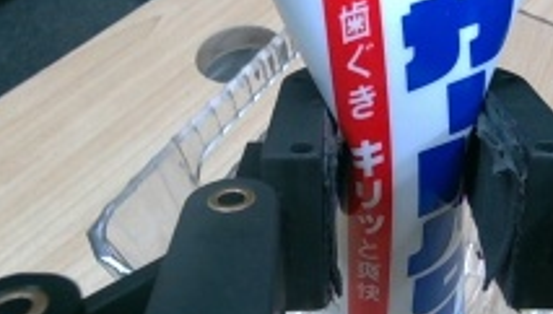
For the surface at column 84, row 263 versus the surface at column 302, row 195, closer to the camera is the surface at column 302, row 195.
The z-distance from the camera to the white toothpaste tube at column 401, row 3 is 7.6 centimetres.
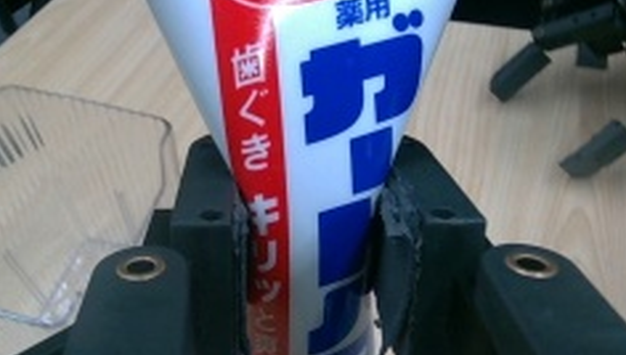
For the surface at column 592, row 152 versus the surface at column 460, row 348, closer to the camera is the surface at column 460, row 348.
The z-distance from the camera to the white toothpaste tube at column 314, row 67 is 8.0 centimetres.
